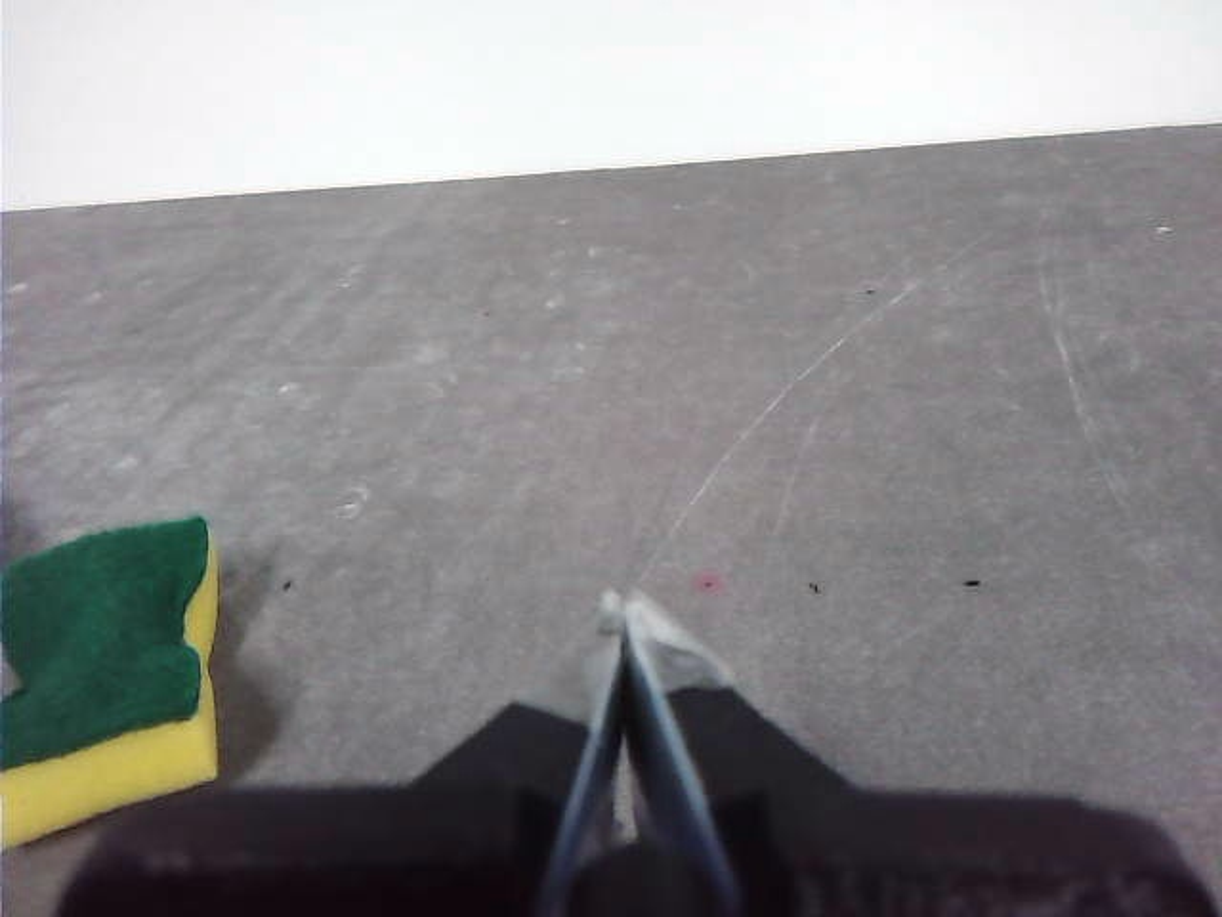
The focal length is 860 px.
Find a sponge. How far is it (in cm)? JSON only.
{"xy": [107, 725], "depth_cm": 23.3}
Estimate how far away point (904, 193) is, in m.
0.63
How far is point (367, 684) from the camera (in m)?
0.28
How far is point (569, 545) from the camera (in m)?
0.33
